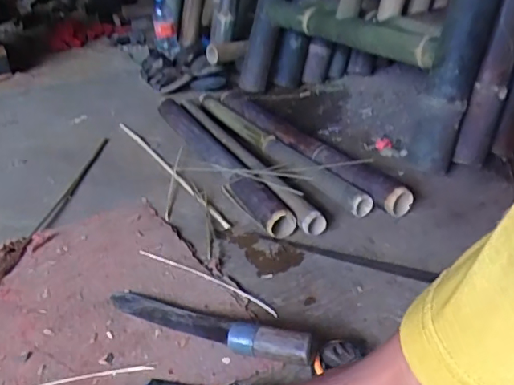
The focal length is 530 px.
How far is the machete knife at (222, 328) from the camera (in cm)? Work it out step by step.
Opposite edges: (114, 306), (312, 352)
Actual span parallel to the image plane ≈ 27.5 cm
Span in pixels = √((312 - 114)² + (352 - 306)²) = 203 px
Distance = focal length × actual span / span in pixels = 530 × 27.5 / 203 = 71.8 cm
